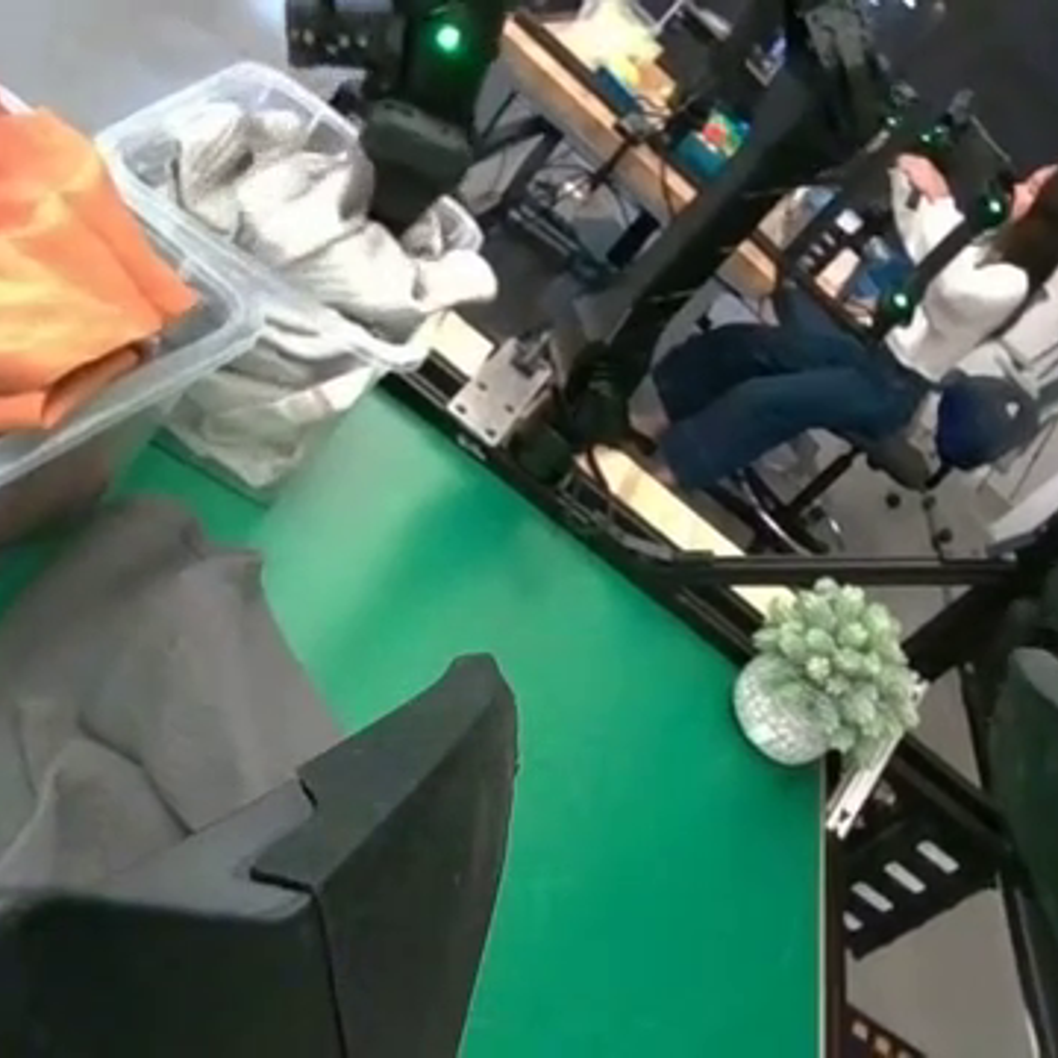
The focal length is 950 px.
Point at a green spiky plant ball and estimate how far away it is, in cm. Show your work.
Position in the image: (836, 671)
Edge pixels: (810, 591), (858, 745)
Size in pixels = sqrt((858 - 810)^2 + (745 - 591)^2) = 161 px
Physical size ≈ 14.7 cm
Depth = focal length * physical size / size in pixels = 950 * 14.7 / 161 = 86.7 cm
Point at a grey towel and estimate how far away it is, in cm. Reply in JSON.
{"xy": [136, 718], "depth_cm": 44.8}
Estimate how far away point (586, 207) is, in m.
2.883
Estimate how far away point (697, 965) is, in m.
0.632
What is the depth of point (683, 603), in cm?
86.1
